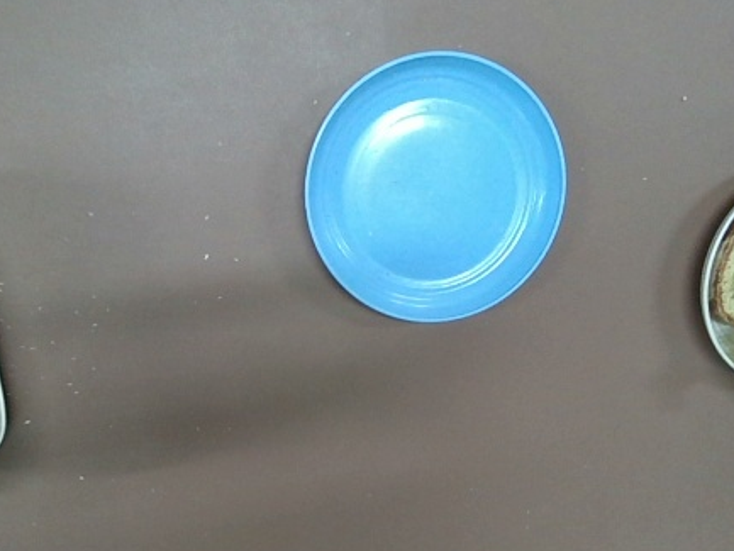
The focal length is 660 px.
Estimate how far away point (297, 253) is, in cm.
51.4
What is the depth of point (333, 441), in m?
0.56
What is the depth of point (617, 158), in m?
0.52
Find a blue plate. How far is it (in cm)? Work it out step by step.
Position in the image: (434, 194)
Endpoints: (435, 53), (435, 321)
Size in the image = 321 − 53 = 268 px
Physical size ≈ 19.8 cm
Depth = focal length × physical size ÷ size in the image = 660 × 19.8 ÷ 268 = 48.8 cm
